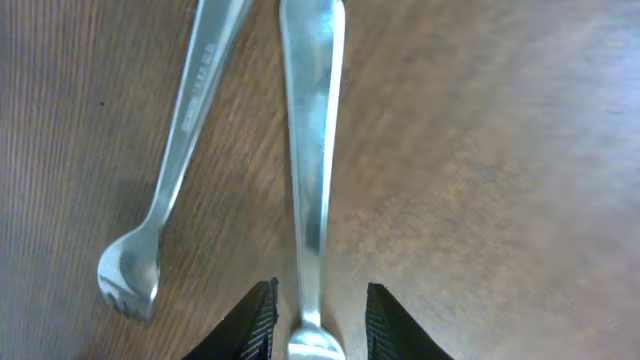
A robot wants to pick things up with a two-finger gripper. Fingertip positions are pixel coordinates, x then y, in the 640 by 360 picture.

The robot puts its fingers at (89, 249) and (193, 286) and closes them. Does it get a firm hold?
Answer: Yes

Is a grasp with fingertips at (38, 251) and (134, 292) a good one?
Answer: No

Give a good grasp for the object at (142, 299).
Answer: [[97, 252], [185, 284]]

